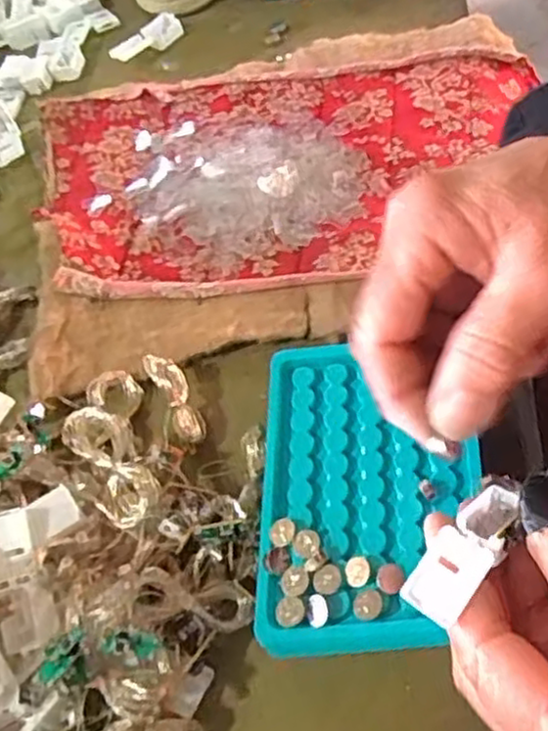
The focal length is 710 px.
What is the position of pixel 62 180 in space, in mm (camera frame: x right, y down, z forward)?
(-129, -120, 479)

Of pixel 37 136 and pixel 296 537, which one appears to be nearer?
pixel 296 537

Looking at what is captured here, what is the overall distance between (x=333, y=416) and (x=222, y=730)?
13.4 centimetres

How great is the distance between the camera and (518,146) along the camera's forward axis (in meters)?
0.22

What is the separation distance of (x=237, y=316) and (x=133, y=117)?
0.19 meters

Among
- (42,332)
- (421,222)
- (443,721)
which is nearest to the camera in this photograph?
(421,222)

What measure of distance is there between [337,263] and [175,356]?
0.10m

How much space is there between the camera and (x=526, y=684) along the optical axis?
0.20m

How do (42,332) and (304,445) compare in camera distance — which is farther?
(42,332)

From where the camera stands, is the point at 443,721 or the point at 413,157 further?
the point at 413,157

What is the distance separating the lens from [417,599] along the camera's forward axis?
228 millimetres

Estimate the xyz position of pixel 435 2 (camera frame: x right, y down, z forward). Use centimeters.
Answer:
(12.1, -27.3, 49.7)

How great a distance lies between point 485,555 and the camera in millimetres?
225

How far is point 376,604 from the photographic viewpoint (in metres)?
0.28

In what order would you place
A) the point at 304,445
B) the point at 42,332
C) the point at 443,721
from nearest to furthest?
the point at 443,721, the point at 304,445, the point at 42,332

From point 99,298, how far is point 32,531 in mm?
140

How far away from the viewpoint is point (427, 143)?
0.42m

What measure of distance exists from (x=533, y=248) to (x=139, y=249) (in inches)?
10.84

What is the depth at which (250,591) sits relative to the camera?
1.049 ft

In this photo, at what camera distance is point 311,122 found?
451 mm

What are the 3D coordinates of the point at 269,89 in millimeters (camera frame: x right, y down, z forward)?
(0, -186, 469)

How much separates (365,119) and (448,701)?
0.33 meters

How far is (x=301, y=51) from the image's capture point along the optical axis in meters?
0.47
